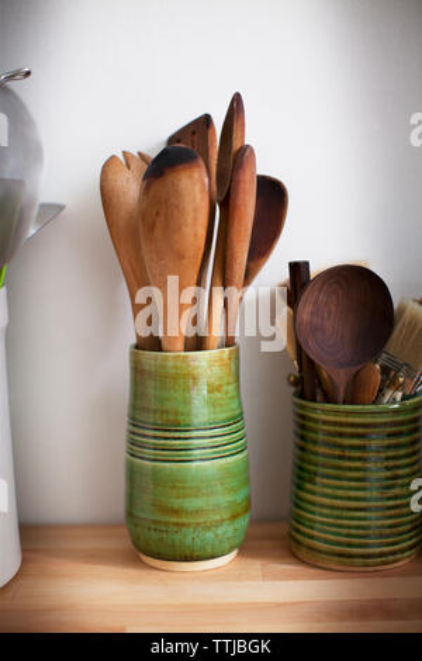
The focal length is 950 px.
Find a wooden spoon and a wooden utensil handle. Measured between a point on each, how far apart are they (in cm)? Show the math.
Wooden spoon: pixel (222, 187), depth ≈ 78.5 cm
Wooden utensil handle: pixel (301, 356), depth ≈ 81.6 cm
Gap across the image ≈ 15.7 cm
Depth gap = 81.6 − 78.5 = 3.1 cm
Distance = √(gap across the image² + depth gap²) = √(15.7² + 3.1²) = 16.0 cm
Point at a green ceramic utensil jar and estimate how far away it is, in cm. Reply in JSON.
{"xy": [186, 459], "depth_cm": 78.4}
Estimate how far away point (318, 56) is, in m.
0.88
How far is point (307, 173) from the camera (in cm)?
88.8
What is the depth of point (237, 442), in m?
0.81
